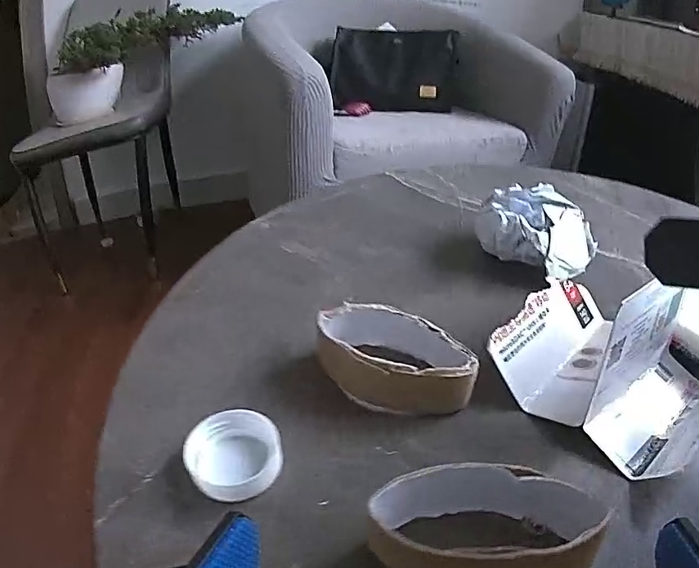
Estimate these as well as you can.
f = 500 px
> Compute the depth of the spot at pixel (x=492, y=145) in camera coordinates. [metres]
1.085
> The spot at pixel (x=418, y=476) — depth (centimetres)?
13.5
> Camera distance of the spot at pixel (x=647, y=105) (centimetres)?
135.9
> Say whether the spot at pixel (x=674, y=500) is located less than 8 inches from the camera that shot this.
yep
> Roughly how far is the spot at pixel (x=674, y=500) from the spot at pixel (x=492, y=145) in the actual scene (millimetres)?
1054
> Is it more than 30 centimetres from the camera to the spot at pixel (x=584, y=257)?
nope
